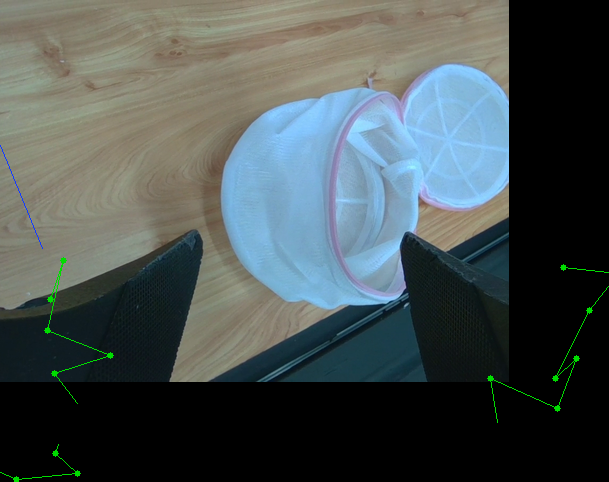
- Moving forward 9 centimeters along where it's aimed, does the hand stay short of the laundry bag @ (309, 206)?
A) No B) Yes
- A
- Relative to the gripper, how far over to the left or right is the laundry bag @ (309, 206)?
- 0.5 centimeters right
